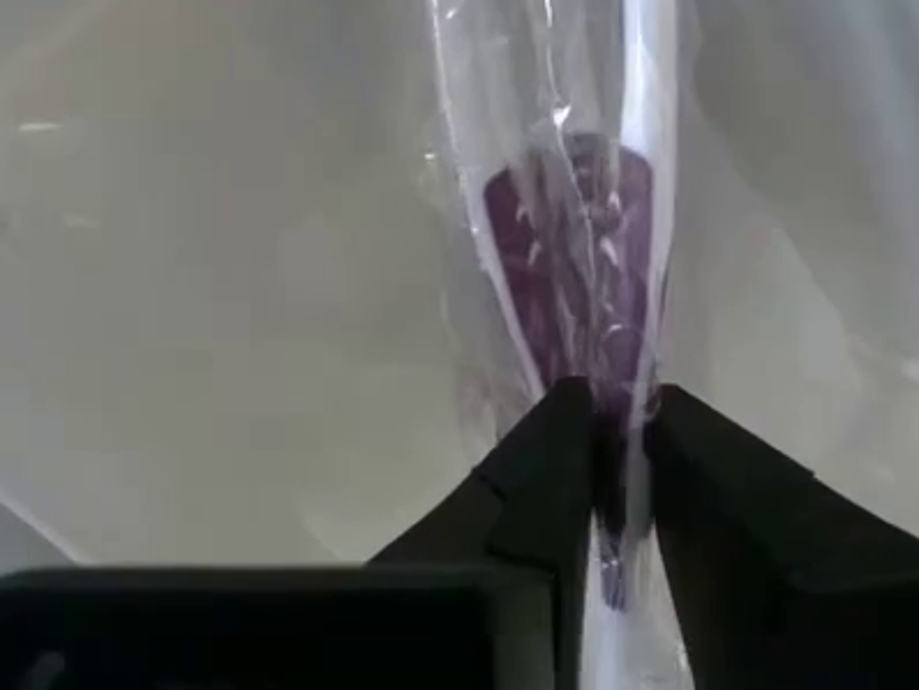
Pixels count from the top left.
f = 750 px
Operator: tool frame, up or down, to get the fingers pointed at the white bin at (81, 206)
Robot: Up.
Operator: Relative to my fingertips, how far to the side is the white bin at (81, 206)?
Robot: Left 9.7 cm.
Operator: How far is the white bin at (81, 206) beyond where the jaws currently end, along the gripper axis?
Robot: 3.6 cm.
